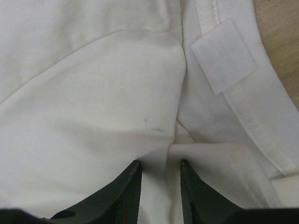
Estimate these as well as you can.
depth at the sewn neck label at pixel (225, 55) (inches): 5.5
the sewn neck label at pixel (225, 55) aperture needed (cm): 2.6
